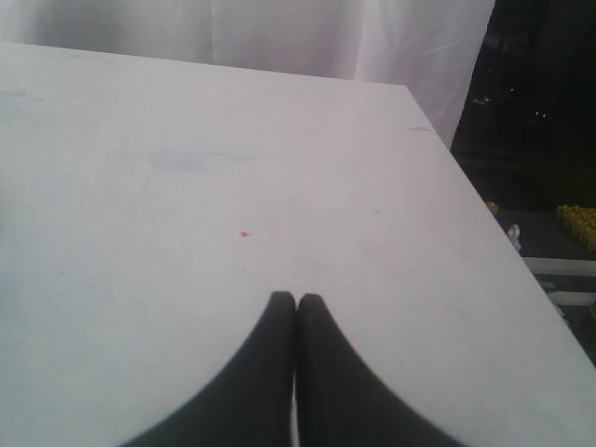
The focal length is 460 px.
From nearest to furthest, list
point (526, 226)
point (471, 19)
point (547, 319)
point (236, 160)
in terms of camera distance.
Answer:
point (547, 319) → point (236, 160) → point (471, 19) → point (526, 226)

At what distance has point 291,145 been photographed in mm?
518

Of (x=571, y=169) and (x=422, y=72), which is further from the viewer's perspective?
(x=571, y=169)

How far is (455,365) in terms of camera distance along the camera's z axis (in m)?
0.307

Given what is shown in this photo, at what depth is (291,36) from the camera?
69.5cm

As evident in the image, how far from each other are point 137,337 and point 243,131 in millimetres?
291

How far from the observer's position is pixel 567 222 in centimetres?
148.4

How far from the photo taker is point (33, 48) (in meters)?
0.656

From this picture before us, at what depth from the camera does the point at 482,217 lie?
1.460 ft

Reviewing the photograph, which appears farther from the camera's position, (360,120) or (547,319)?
(360,120)

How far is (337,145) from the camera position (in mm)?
528

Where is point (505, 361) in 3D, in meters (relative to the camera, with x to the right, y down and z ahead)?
(0.140, 0.107, 0.313)

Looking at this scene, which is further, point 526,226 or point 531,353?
point 526,226

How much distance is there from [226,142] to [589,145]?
6.387ft

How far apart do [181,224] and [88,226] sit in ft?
0.237

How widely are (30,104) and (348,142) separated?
36.5 cm

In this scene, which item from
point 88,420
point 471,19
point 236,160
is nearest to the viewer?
point 88,420

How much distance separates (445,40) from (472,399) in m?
0.555

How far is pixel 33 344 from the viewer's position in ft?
0.939

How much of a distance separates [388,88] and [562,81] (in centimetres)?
155.2

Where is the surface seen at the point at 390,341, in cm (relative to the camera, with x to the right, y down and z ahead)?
(6.4, 9.5, 31.6)

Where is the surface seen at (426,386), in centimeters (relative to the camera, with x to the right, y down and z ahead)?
(8.1, 11.6, 29.1)

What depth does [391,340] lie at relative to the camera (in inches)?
12.48
